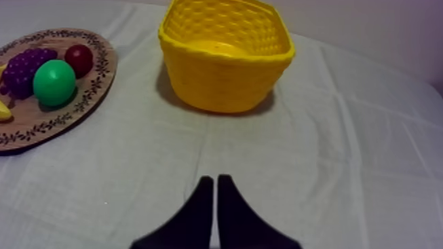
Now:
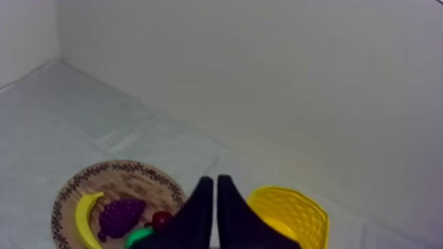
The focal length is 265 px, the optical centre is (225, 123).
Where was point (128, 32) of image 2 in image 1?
out of view
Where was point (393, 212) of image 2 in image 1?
[347, 24]
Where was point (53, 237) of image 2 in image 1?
out of view
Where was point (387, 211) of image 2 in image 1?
[339, 24]
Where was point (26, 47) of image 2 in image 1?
out of view
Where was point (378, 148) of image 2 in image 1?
out of view
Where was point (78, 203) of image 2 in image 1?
out of view
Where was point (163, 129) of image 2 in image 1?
[72, 4]
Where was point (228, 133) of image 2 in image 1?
out of view
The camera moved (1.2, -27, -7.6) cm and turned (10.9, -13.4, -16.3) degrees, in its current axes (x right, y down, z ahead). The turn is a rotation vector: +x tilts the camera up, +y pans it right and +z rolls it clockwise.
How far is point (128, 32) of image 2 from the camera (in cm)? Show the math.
In image 1: out of view, so can't triangulate
Estimated depth ≈ 65.7 cm
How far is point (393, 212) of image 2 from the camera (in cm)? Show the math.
In image 1: (347, 24)
Lens distortion: too large to triangulate
Estimated depth ≈ 57.7 cm
